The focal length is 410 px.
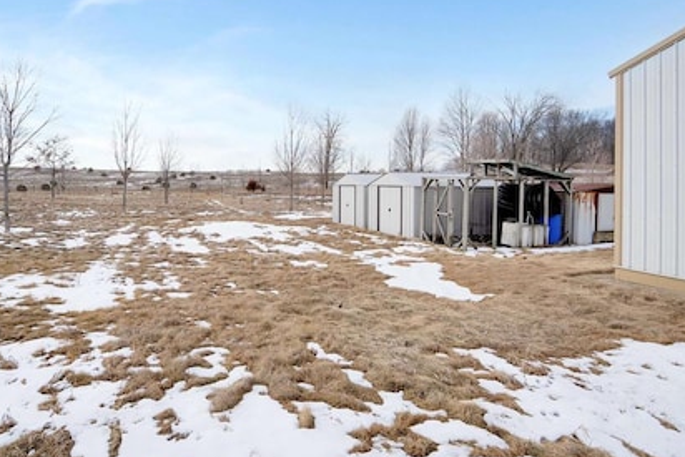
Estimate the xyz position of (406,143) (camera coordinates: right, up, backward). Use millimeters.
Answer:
(7393, 10049, -47222)

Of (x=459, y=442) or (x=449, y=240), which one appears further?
(x=449, y=240)

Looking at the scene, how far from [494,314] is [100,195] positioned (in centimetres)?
3600

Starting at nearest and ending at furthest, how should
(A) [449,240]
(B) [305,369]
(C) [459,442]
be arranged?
(C) [459,442], (B) [305,369], (A) [449,240]

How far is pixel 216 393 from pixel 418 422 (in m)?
1.87

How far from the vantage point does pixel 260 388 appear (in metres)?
4.11

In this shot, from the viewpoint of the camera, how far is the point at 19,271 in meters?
8.56

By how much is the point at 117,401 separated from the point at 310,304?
3.54 metres

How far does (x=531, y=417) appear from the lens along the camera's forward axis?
3699 millimetres

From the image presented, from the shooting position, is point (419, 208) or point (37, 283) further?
point (419, 208)

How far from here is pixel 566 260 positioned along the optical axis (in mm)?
11848

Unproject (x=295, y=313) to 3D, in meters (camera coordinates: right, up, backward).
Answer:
(-0.76, -1.32, -6.48)

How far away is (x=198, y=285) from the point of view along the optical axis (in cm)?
800

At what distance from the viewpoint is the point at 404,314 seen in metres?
6.64

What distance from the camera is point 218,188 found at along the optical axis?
47.0m

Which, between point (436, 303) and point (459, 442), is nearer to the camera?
point (459, 442)

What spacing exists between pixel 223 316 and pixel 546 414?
4.31 meters

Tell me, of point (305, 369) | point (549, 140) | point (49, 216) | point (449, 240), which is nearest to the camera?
point (305, 369)

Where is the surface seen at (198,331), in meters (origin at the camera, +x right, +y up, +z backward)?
(-1.94, -1.37, -5.49)

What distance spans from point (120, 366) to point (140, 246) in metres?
8.69

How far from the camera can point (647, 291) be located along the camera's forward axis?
7.93 m

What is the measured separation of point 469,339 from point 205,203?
26.9m

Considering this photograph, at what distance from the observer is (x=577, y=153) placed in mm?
54638
